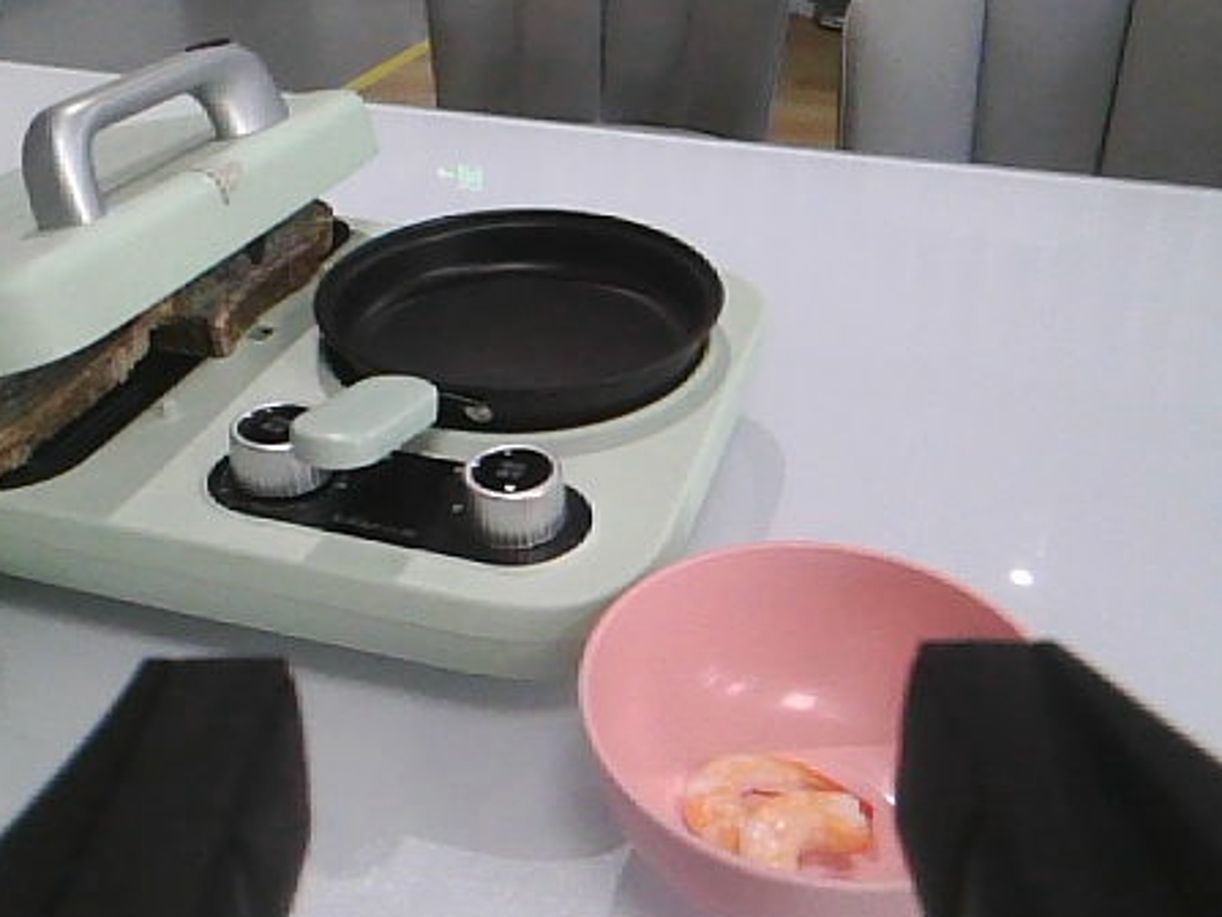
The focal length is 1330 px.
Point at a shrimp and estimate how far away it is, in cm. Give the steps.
Position in the image: (770, 809)
Edge pixels: (686, 793), (868, 830)
Apparent span = √((868 - 686)² + (830 - 793)²) = 186 px
Actual span ≈ 5.4 cm
Depth = focal length × actual span / apparent span = 1330 × 5.4 / 186 = 38.6 cm
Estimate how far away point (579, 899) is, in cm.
37.7
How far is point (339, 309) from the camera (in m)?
0.534
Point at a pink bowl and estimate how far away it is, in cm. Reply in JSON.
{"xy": [776, 645], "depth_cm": 41.3}
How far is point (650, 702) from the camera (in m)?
0.391
